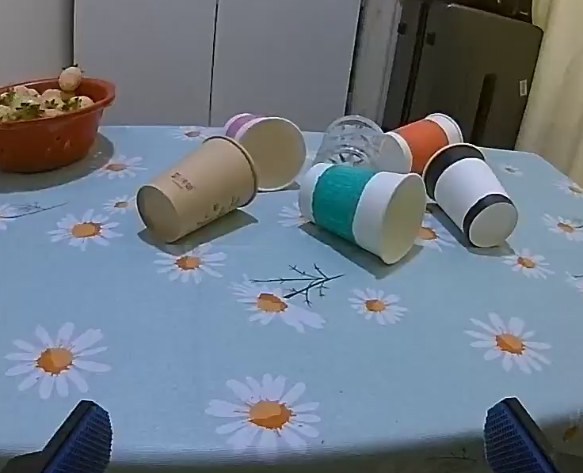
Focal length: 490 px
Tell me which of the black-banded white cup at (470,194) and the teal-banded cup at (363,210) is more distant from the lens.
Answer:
the black-banded white cup
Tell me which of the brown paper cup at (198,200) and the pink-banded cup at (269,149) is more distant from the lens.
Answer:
the pink-banded cup
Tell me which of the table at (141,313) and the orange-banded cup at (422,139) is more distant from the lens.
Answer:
the orange-banded cup
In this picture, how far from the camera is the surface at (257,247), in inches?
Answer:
15.7 inches
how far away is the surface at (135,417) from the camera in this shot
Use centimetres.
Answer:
23.9 centimetres
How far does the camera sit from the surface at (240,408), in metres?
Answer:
0.254 metres
